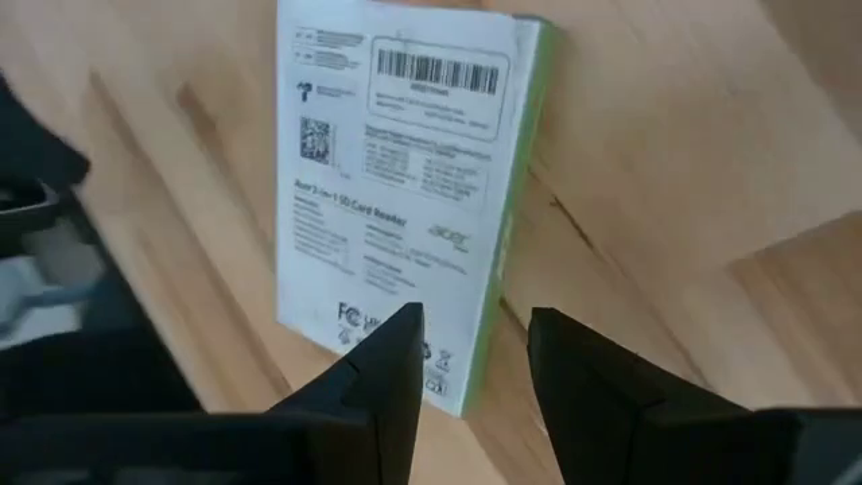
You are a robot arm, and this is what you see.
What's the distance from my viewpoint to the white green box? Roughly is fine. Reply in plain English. In this image, the depth of the white green box is roughly 0.12 metres.
